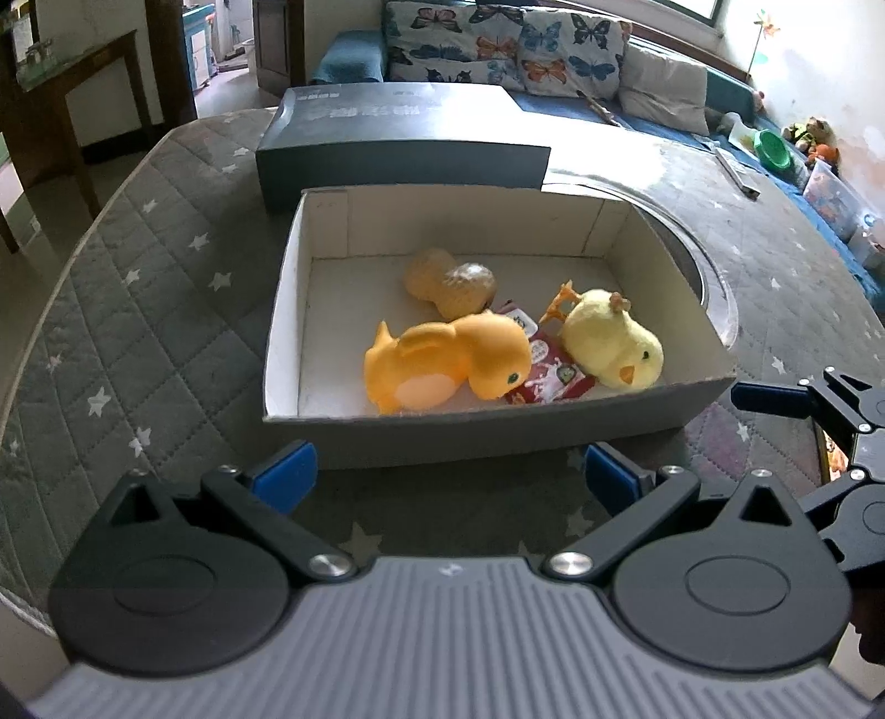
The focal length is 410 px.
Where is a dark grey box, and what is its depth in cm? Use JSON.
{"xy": [370, 133], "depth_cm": 34.0}
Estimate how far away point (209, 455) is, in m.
0.223
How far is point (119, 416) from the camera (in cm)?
22.5
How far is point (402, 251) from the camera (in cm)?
33.8
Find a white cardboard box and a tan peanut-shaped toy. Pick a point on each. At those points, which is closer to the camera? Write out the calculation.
White cardboard box: pixel (352, 238), depth ≈ 31.9 cm
Tan peanut-shaped toy: pixel (462, 290), depth ≈ 27.3 cm
Depths: 27.3 < 31.9
Closer: tan peanut-shaped toy
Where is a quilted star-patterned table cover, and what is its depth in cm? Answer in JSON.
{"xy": [142, 365], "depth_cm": 25.2}
